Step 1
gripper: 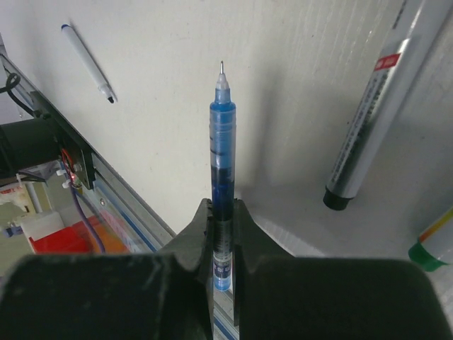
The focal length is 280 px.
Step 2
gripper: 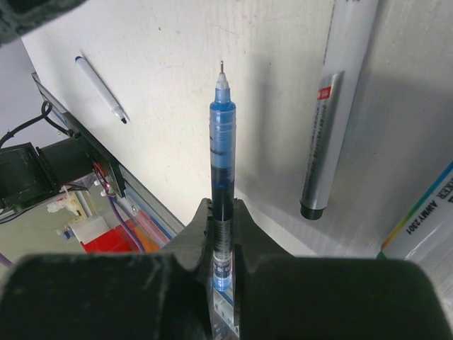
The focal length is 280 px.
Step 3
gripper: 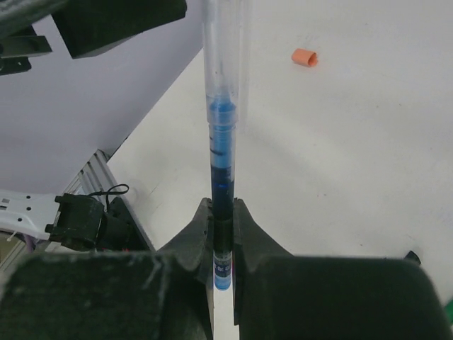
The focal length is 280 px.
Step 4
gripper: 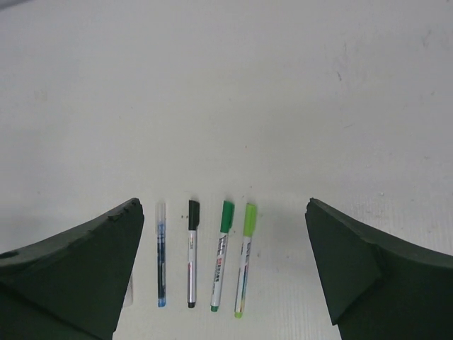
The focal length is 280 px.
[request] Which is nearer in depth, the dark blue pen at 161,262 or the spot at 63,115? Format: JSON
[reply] {"result": "dark blue pen at 161,262"}
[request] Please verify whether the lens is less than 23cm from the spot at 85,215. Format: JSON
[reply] {"result": false}
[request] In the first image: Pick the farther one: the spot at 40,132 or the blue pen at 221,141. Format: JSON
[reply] {"result": "spot at 40,132"}
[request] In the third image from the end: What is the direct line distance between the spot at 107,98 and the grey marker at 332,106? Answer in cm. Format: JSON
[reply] {"result_cm": 22}
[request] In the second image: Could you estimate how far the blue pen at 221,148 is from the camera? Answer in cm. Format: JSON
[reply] {"result_cm": 10}
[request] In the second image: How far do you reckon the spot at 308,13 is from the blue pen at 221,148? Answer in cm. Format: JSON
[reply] {"result_cm": 5}
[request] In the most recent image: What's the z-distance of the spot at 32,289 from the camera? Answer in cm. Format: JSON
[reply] {"result_cm": 6}
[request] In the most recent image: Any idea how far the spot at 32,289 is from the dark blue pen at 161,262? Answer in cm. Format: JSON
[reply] {"result_cm": 34}
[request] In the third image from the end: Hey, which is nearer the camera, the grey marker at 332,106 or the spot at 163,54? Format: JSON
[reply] {"result": "grey marker at 332,106"}
